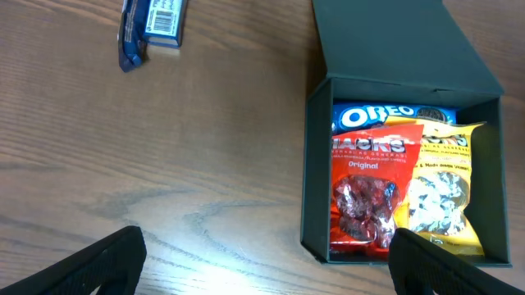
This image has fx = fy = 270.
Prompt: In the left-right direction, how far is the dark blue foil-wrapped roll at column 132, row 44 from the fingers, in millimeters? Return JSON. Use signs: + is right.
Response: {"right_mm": -149}

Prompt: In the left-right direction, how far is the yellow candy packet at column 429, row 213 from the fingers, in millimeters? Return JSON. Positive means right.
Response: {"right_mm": 184}

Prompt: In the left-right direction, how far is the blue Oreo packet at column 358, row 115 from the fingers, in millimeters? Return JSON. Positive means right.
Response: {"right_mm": 106}

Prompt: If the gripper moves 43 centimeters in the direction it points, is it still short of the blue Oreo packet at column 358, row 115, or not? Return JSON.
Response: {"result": false}

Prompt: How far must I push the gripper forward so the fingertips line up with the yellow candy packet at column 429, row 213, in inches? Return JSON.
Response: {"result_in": 6.4}

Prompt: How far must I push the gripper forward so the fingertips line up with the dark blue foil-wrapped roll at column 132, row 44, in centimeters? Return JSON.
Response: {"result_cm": 24.8}

